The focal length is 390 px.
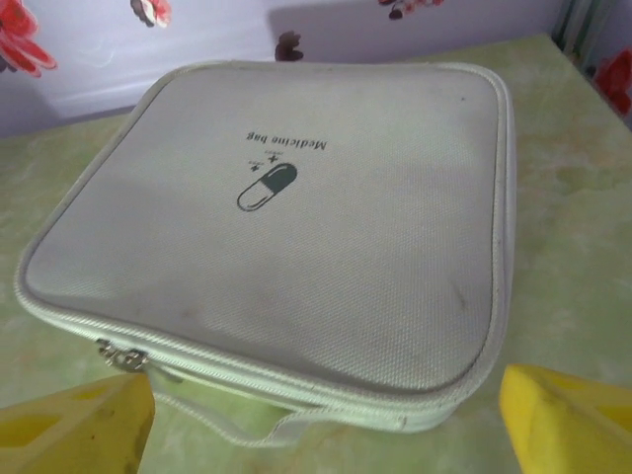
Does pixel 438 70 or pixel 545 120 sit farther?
pixel 545 120

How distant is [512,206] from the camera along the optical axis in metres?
0.188

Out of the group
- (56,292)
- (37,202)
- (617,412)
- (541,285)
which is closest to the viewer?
(617,412)

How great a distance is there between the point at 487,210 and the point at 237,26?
1.127 feet

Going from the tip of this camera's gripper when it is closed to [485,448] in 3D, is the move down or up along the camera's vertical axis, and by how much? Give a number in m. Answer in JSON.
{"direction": "down", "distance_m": 0.079}

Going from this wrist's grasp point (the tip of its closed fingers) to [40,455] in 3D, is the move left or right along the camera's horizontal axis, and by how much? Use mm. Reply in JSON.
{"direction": "left", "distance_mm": 45}

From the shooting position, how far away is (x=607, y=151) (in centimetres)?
31.0

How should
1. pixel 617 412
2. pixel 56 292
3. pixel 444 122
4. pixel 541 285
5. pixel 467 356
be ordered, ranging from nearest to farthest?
pixel 617 412 < pixel 467 356 < pixel 56 292 < pixel 444 122 < pixel 541 285

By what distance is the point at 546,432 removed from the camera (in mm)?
76

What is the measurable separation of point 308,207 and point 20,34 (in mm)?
402

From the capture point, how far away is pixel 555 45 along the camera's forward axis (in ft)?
1.317

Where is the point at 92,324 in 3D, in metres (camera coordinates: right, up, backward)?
(-0.108, -0.041, -0.182)

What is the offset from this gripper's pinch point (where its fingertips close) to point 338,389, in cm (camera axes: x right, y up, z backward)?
(0.6, -2.2, -5.5)

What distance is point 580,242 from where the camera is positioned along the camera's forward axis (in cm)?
26.7

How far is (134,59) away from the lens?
41.9cm

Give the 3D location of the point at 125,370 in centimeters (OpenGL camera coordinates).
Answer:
(-9.3, -6.4, -18.4)

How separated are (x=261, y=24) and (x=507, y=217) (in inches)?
13.45

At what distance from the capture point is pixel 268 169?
0.228m

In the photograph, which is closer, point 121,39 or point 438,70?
point 438,70

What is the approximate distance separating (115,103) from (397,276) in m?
0.437

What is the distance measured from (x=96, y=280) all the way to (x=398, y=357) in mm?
156

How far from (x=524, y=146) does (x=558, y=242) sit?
9.9 cm

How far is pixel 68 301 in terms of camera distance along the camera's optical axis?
0.191m

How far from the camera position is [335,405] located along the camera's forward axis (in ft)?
0.494

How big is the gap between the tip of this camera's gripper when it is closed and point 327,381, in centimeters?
6.1

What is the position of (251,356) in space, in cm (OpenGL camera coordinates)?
(-2.9, -5.1, -16.3)

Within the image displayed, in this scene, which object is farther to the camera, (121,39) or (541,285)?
(121,39)
